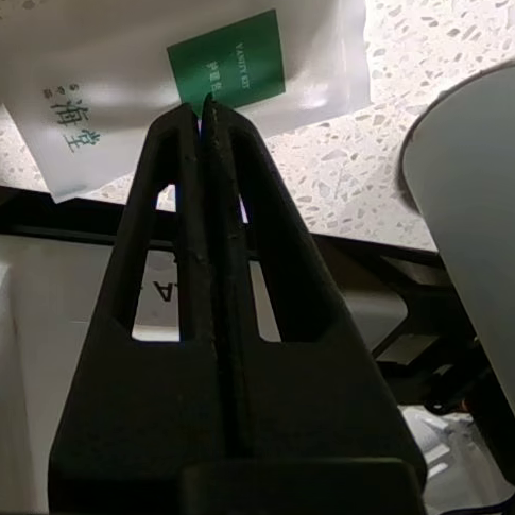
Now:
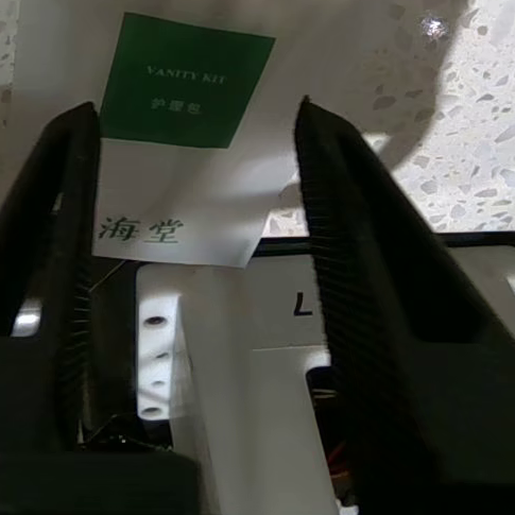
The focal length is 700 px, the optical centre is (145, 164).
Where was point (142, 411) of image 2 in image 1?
out of view
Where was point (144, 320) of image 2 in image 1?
out of view
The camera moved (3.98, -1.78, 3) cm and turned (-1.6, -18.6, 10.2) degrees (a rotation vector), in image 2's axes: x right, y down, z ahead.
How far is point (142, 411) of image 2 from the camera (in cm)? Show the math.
In image 1: out of view, so can't triangulate
Depth ≈ 40.3 cm
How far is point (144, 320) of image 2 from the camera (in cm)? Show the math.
In image 1: out of view, so can't triangulate
Depth ≈ 33.7 cm
